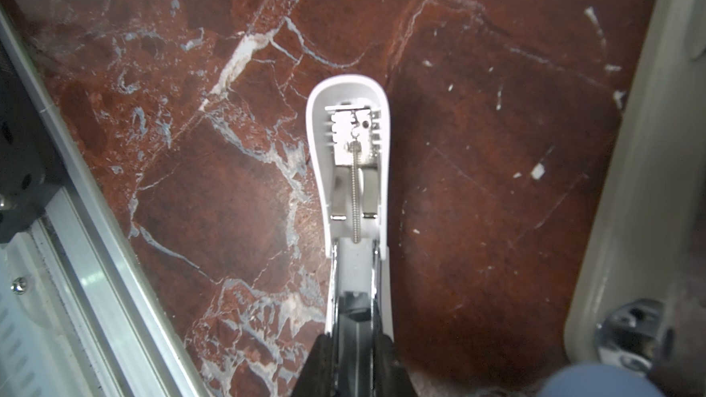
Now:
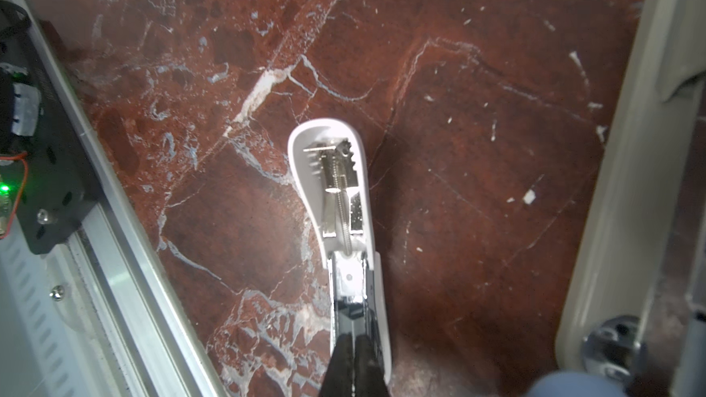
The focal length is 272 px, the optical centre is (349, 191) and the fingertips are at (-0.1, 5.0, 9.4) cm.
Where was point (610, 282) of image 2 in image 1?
[628, 263]
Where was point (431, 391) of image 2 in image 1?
[429, 384]
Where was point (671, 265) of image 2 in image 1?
[695, 245]
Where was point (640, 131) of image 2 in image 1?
[664, 94]
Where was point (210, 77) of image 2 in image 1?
[184, 44]
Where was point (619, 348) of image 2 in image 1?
[637, 335]
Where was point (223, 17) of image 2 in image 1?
out of view
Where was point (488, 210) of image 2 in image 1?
[492, 186]
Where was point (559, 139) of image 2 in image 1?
[571, 106]
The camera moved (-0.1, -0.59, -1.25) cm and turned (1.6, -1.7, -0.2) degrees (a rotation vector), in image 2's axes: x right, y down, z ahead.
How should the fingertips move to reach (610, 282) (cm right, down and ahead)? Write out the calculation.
Match in image 1: (628, 263)
Lens distortion: small
Corrected for the turn = (628, 263) rotated by (-1.6, 1.7, 0.2) degrees = (647, 275)
Shift in x = 647 - 610 = 37 px
Pixels from centre = 647 - 349 = 298 px
Depth = (focal length * move right - pixels from centre * move ahead) / shift = (272 * (-0.1) - 298 * (-1.25)) / 37 = (-27.2 - (-372.5)) / 37 = 345.3 / 37 = 9.3 cm
Right of the camera ~ 9.0 cm
Down from the camera ~ 2.9 cm
From the fingertips = (right, down, depth) - fingertips = (9.0, 2.9, 9.3) - (-0.1, 5.0, 9.4) = (9.1, -2.1, -0.1) cm
Would closing now pinch that exact spot? no
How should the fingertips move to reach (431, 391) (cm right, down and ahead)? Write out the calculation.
Match in image 1: (429, 384)
Lens distortion: small
Corrected for the turn = (429, 384) rotated by (-1.6, 1.7, 0.2) degrees = (439, 398)
Shift in x = 439 - 431 = 8 px, too small to triangulate
Estimated depth ~ 11.8 cm
Right of the camera ~ 3.6 cm
Down from the camera ~ 8.1 cm
From the fingertips = (right, down, depth) - fingertips = (3.6, 8.1, 11.8) - (-0.1, 5.0, 9.4) = (3.7, 3.1, 2.4) cm
Would closing now pinch that exact spot? no
